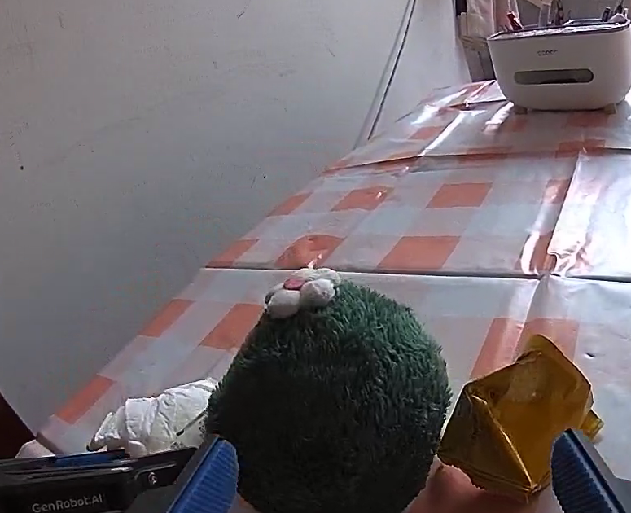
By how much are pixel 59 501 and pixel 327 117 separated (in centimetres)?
91.3

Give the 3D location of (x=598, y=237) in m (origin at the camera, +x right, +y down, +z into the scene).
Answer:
(0.210, -0.018, 0.334)

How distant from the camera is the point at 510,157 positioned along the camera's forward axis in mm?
522

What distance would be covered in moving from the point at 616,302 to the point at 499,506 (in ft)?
0.514

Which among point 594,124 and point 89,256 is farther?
point 89,256

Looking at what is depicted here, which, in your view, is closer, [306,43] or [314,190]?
[314,190]

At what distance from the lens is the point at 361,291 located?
0.201 metres

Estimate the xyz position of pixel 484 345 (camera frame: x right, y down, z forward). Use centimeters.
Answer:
(9.9, 5.2, 27.9)

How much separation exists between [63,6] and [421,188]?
20.58 inches

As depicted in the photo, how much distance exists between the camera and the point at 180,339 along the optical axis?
0.411 metres

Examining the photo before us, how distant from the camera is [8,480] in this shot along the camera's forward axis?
0.133m

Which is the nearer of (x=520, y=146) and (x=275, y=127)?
(x=520, y=146)

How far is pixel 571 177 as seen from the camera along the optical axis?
1.424 feet

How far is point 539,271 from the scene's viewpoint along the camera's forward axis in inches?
12.70

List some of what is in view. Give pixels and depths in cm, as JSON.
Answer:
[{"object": "white organizer box", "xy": [561, 69], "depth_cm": 57.0}, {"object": "crumpled yellow wrapper", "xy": [520, 427], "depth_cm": 18.7}, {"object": "plush toy", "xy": [337, 411], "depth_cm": 17.0}]

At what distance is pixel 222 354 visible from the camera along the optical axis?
0.369 meters

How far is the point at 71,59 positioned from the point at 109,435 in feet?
1.679

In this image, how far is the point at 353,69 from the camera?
103.1 centimetres
